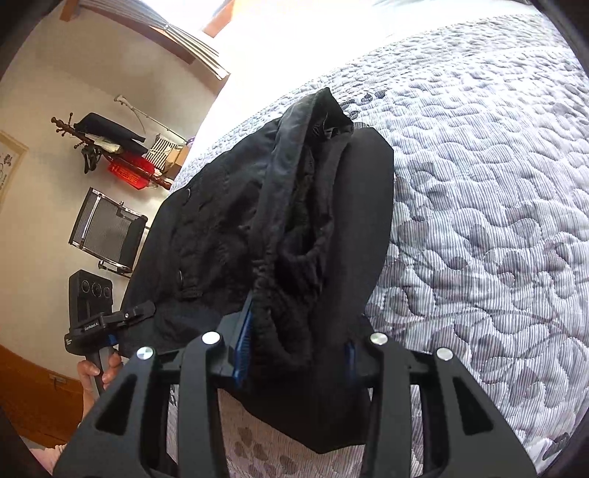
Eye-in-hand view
- For this image, is the camera closer to the spot at pixel (201, 209) or not, when compared with the spot at pixel (300, 74)? Answer yes or no.
- Yes.
- For this image, is the camera closer to the spot at pixel (198, 81) or not, when compared with the spot at pixel (406, 299)? Answer yes or no.
- No.
- For this image, is the camera closer to the spot at pixel (226, 210) or not, when compared with the spot at pixel (127, 349)? Answer yes or no.
- Yes.
- distance from camera to the spot at pixel (472, 242)? Give it in cm.
- Approximately 10.5 centimetres.
